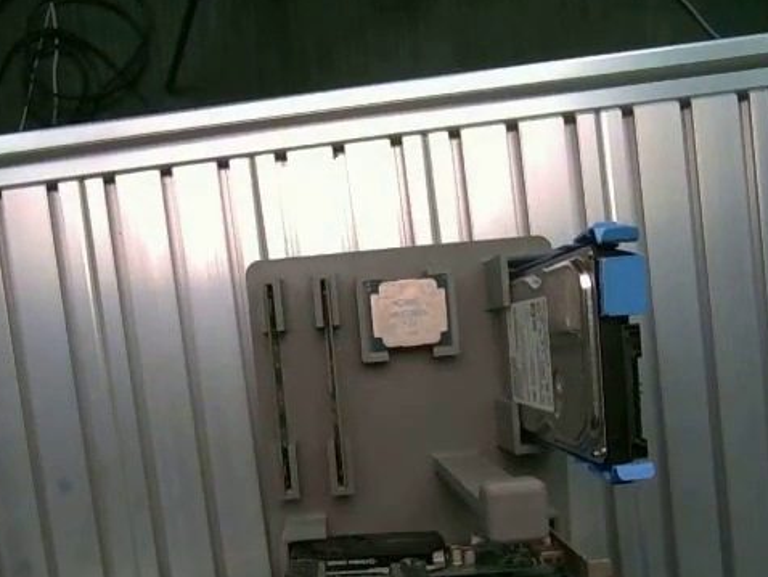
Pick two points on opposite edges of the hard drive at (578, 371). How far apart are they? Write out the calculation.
Real size: about 10.4 cm
Edges: (574, 244), (581, 458)
Size in pixels = sqrt((581 - 574)^2 + (458 - 244)^2) = 214 px
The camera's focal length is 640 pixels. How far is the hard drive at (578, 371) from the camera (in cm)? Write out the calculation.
Depth = focal length * real size / size in pixels = 640 * 10.4 / 214 = 31.1 cm
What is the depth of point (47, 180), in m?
0.44
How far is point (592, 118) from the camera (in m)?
0.43
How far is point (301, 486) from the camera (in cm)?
43.1
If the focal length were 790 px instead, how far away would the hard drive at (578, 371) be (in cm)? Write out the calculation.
Depth = focal length * real size / size in pixels = 790 * 10.4 / 214 = 38.4 cm
